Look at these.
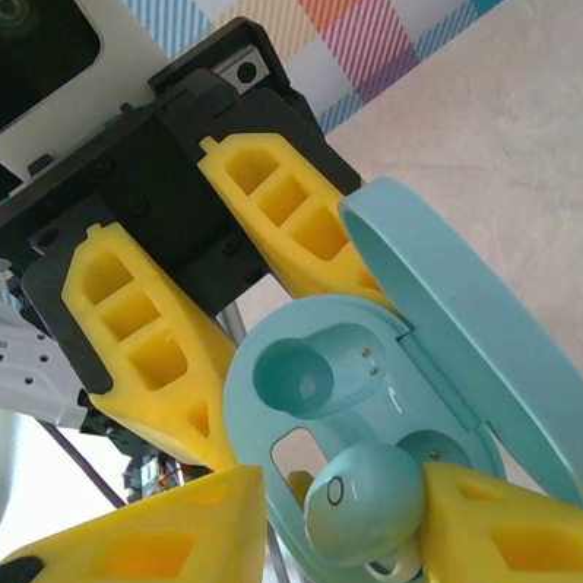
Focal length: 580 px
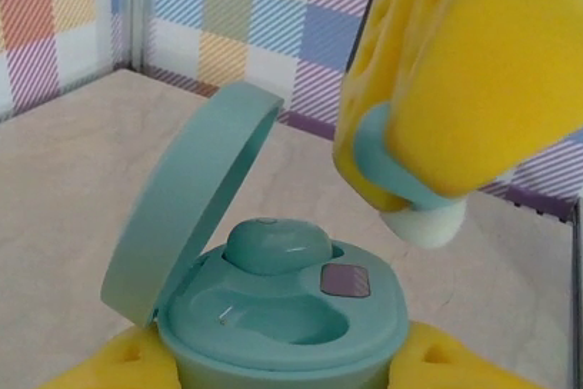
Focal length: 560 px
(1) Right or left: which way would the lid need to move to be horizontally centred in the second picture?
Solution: Right
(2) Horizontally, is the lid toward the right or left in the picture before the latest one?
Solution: Right
